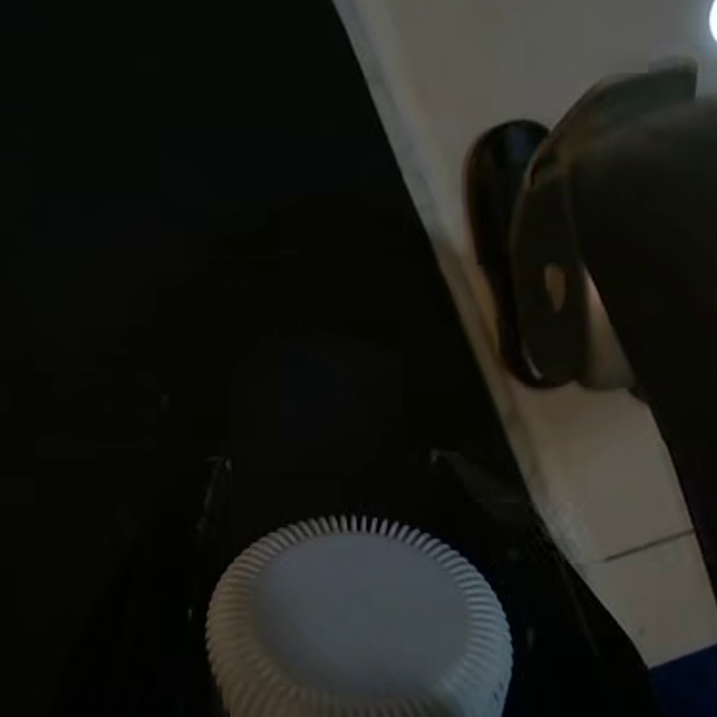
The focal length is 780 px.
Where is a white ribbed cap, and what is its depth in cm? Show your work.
Pixel: (359, 641)
Edges: (210, 653), (511, 666)
Size in the image = √((511 - 210)² + (666 - 653)²) = 301 px
Real size ≈ 2.7 cm
Distance from the camera = focal length · real size / size in the image = 780 · 2.7 / 301 = 7.0 cm
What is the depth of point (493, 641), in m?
0.070
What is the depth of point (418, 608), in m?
0.071
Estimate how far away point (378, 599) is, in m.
0.071
